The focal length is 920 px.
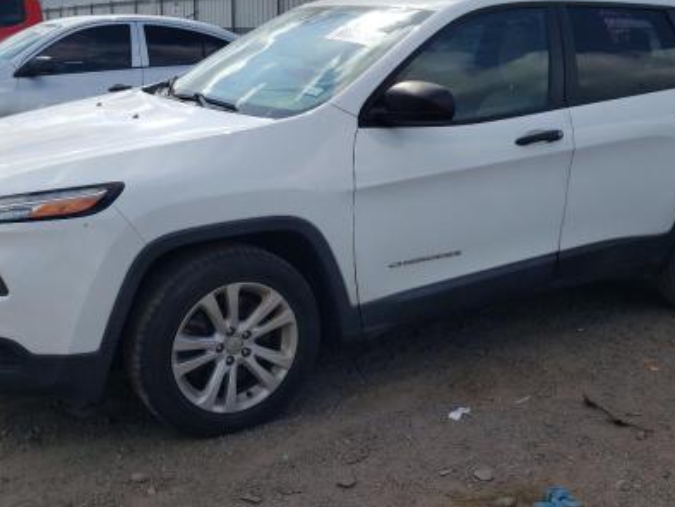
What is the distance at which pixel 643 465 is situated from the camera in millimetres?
3478

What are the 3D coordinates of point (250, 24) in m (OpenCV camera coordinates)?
(-1.86, -4.94, 19.93)

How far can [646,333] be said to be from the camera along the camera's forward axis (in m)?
4.83

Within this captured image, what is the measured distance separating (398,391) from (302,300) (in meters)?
0.76

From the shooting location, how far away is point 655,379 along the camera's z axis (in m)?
4.26

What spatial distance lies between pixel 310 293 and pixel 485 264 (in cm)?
90

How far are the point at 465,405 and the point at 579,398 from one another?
0.53 meters

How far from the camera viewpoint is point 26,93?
8.35 m

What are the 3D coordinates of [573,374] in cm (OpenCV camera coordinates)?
(112, 57, 431)

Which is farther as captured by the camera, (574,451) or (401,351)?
(401,351)

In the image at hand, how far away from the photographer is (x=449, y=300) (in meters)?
4.07

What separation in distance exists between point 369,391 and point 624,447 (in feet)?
3.75

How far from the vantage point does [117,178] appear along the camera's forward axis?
3.32 metres

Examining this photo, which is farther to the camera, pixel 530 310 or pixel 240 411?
pixel 530 310

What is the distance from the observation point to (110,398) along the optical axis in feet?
13.3

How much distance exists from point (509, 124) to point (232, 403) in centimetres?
173

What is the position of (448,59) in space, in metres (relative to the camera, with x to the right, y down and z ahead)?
(0.48, -0.85, 4.01)

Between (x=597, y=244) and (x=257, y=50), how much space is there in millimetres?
1941

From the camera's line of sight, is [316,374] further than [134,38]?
No

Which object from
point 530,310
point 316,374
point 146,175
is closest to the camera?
point 146,175

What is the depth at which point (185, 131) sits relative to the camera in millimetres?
3648

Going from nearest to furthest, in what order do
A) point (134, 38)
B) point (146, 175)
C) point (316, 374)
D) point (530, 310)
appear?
point (146, 175)
point (316, 374)
point (530, 310)
point (134, 38)

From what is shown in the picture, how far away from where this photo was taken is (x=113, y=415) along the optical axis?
3.91 m
